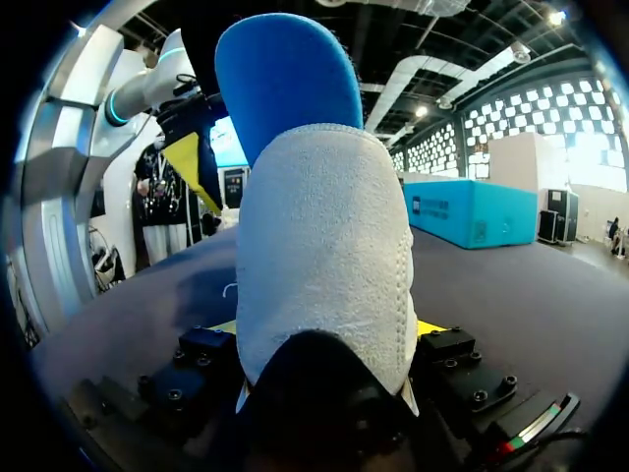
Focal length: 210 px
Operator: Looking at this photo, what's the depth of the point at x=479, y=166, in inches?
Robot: about 181.3 in
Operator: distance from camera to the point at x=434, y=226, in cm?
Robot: about 48.2 cm
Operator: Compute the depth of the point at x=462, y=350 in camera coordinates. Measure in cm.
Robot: about 6.4 cm
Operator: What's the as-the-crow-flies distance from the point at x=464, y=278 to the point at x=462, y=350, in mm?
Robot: about 212 mm
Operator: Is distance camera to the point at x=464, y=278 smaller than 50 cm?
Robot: yes
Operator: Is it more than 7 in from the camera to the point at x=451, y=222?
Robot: yes
